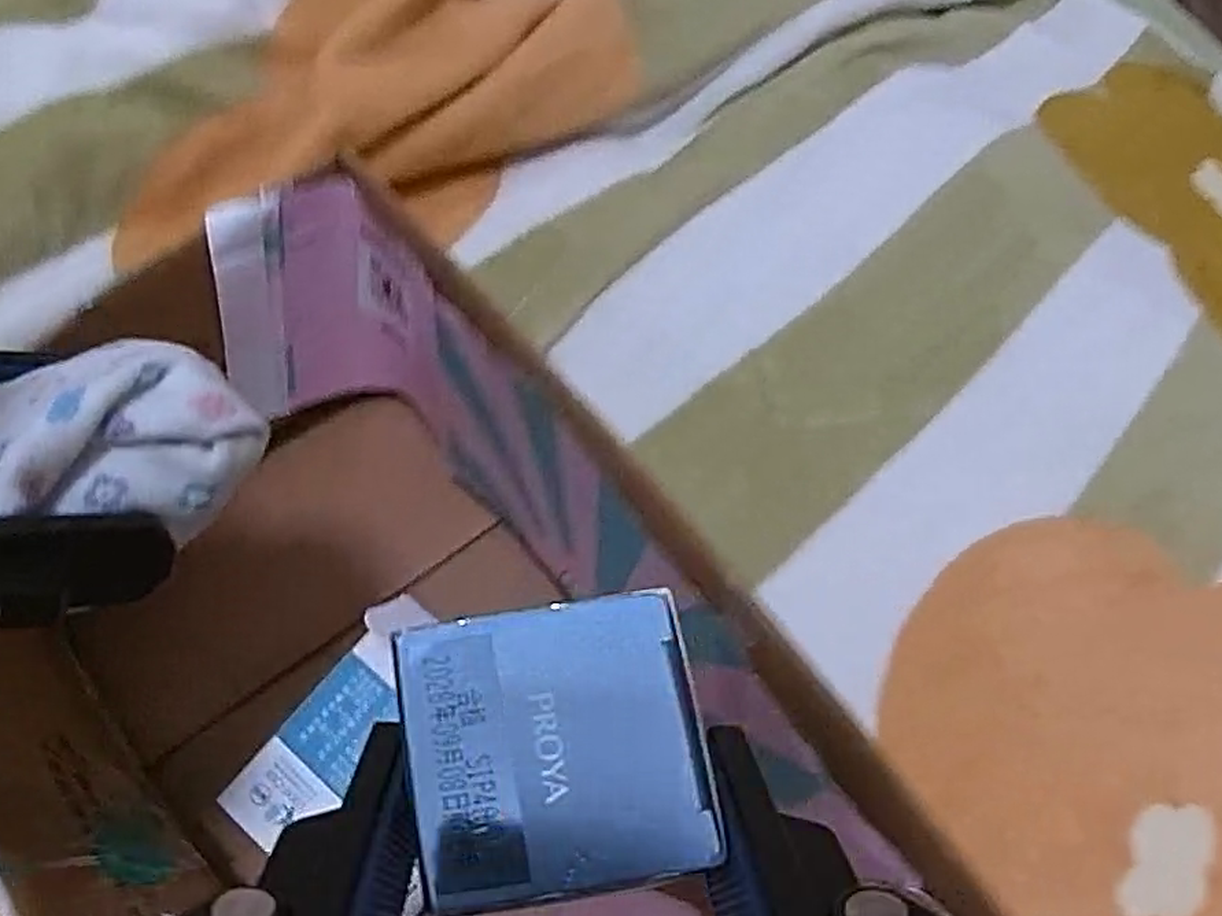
1. To get the white-blue packet @ column 318, row 742 over to the blue PROYA carton @ column 558, row 742, would it have to move closer to the camera or farther from the camera?
closer
2. Relative position in the image: is the blue PROYA carton @ column 558, row 742 right or left of the white-blue packet @ column 318, row 742?
right
3. Is a finger opening of 1.8 centimetres too small for the blue PROYA carton @ column 558, row 742? Yes or no?
yes
